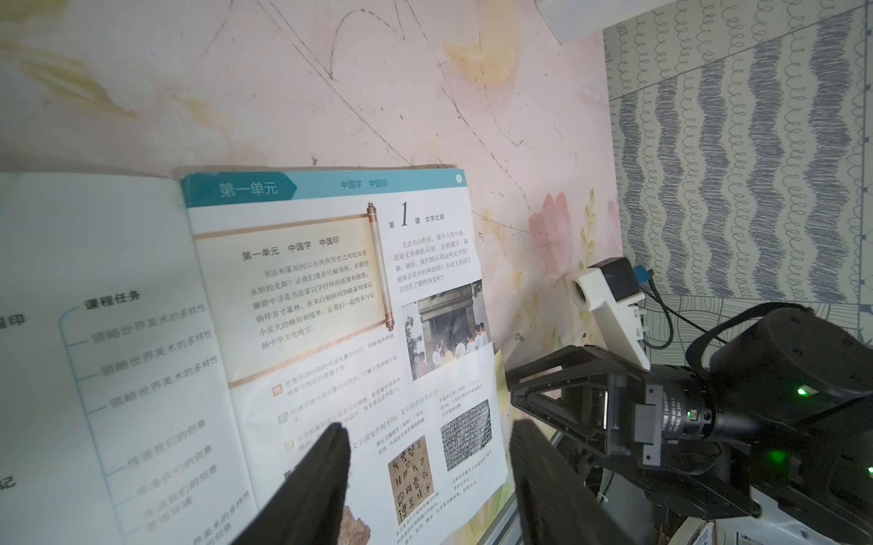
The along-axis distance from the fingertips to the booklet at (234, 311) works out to 5.7 cm.
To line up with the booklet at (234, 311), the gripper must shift left.
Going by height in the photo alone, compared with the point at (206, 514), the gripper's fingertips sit higher.
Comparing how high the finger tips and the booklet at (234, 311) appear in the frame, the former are lower.
